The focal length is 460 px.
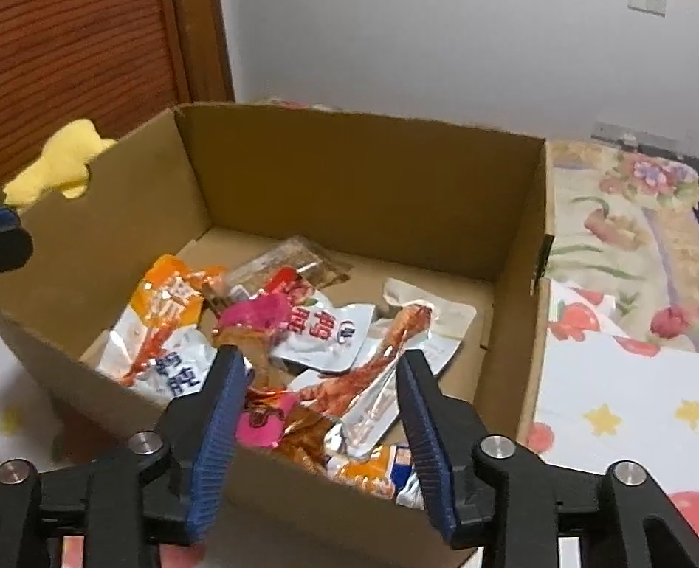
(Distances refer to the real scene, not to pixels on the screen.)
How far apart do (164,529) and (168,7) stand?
1.255 meters

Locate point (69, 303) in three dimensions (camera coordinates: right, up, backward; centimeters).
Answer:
(-20.5, -1.9, -28.9)

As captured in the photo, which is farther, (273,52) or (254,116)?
(273,52)

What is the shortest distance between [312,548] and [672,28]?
199.3 cm

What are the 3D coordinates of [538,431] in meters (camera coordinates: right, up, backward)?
(0.111, -0.088, -0.242)

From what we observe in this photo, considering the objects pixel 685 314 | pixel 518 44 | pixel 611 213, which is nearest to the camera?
pixel 685 314

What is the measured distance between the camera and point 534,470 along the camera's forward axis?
7.7 centimetres

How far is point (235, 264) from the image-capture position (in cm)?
37.7

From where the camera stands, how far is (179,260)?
36.6cm

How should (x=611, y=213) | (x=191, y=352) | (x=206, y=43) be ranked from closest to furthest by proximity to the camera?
(x=191, y=352)
(x=611, y=213)
(x=206, y=43)

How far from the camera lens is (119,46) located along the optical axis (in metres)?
0.877

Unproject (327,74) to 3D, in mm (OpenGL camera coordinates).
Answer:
(-94, 969, -1945)

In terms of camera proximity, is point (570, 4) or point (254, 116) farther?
point (570, 4)

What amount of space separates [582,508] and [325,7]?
2.070 metres

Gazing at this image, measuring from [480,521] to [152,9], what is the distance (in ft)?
4.084

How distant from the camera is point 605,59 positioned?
1.449 metres

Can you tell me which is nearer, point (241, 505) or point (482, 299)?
point (241, 505)

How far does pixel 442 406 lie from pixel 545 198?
148mm

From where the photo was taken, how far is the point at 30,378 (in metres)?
0.281

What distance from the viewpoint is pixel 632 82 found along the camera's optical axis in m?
1.460

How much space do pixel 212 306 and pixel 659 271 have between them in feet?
2.647

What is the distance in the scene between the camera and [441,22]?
63.31 inches

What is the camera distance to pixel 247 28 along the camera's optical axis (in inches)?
74.64
